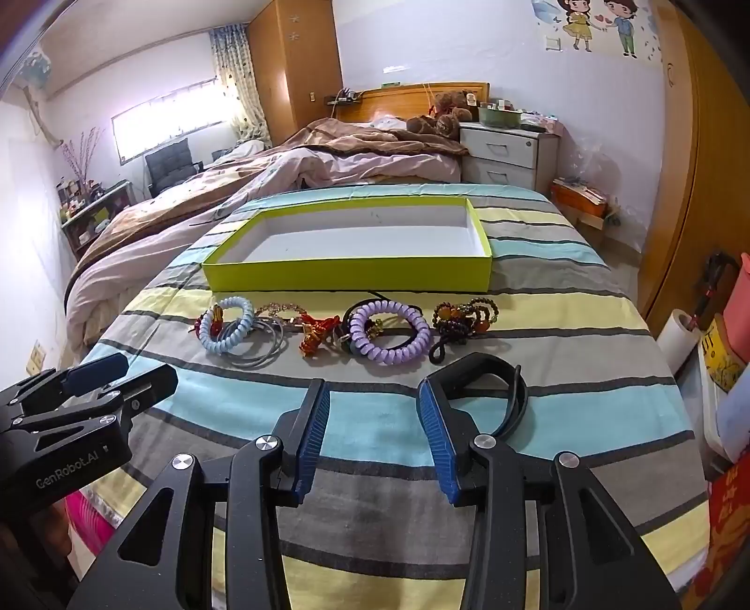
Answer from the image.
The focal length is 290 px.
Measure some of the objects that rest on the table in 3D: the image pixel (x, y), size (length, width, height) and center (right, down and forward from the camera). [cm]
- brown beaded bracelet: [456, 323], [7.2, 2.7, 2.4], [6.3, 0.8, 19.1] cm
- red string bracelet: [316, 331], [2.6, 2.2, 1.8], [-3.8, 2.2, 19.5] cm

